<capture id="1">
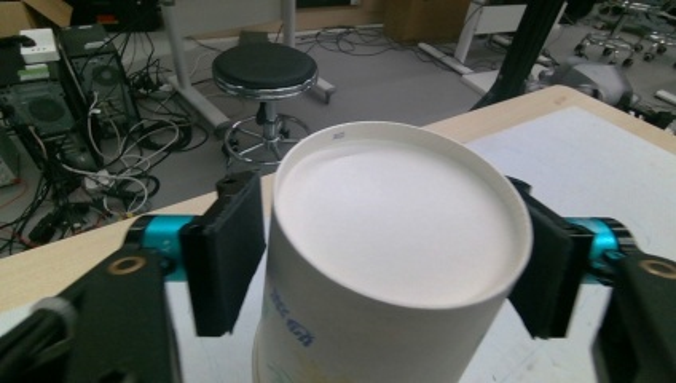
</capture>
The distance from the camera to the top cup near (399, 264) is 6.7cm.
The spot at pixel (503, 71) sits 131.8cm from the camera.
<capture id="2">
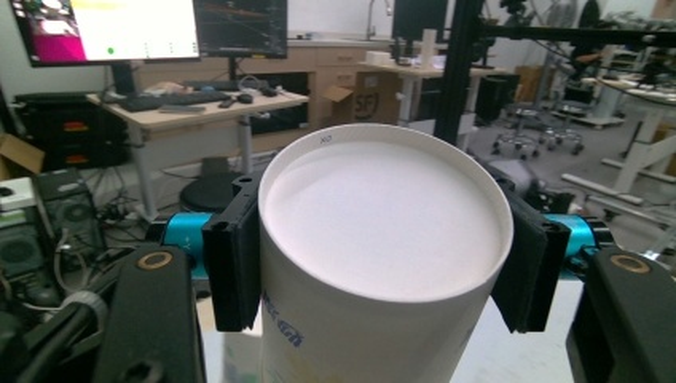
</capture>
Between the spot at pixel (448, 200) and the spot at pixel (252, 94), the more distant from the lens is the spot at pixel (252, 94).
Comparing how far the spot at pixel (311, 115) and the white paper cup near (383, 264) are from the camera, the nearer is the white paper cup near (383, 264).
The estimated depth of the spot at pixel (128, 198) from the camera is 193.9cm.
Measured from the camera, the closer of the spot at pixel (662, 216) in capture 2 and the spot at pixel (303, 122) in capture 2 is the spot at pixel (662, 216) in capture 2.
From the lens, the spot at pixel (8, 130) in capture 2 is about 212.0cm away.
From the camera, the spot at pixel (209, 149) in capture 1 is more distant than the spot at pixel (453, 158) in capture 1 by 131.4cm.
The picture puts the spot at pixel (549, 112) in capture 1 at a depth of 55.3cm.
